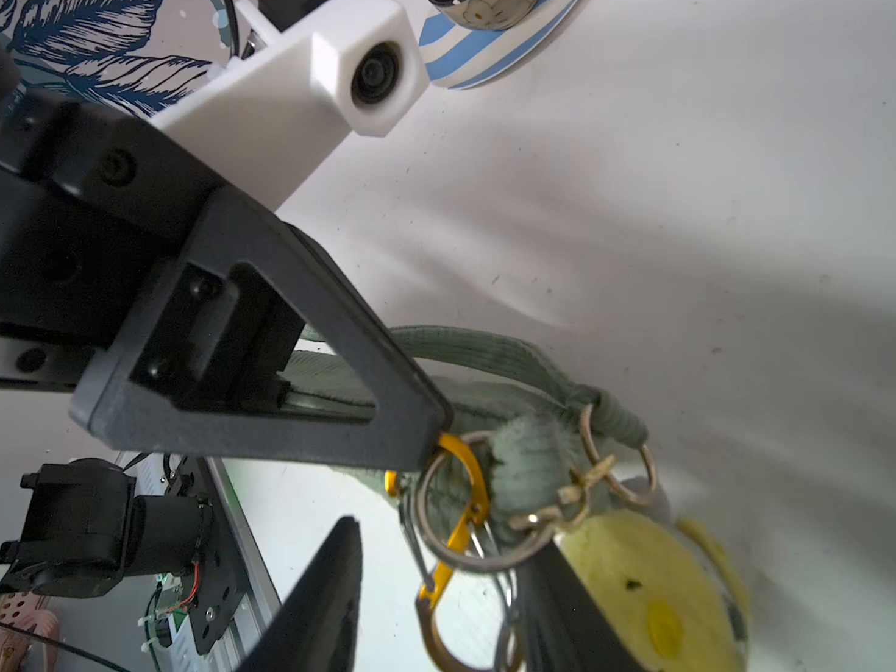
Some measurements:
Shift needed to aim at the blue-striped plate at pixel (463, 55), excluding any forward motion? No need to be exact.
0.02 m right; 0.11 m up
Ignoring left-right and up-down, how far ahead of the fingers along the gripper's axis is the blue-striped plate? No need to be exact.
~0.39 m
